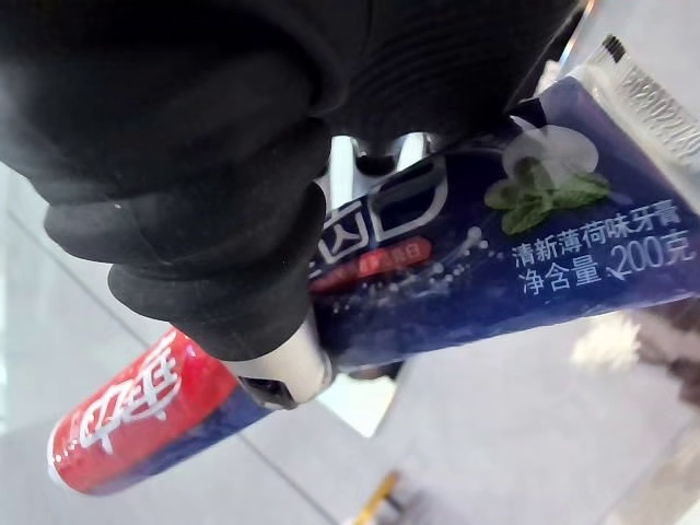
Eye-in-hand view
Query: Please report the distance between the lens and the surface at (305, 304).
Result: 0.088 m
Query: Please report the distance between the lens and the surface at (450, 232).
Result: 0.106 m
Query: Please report the distance between the lens and the surface at (471, 482).
Result: 0.474 m
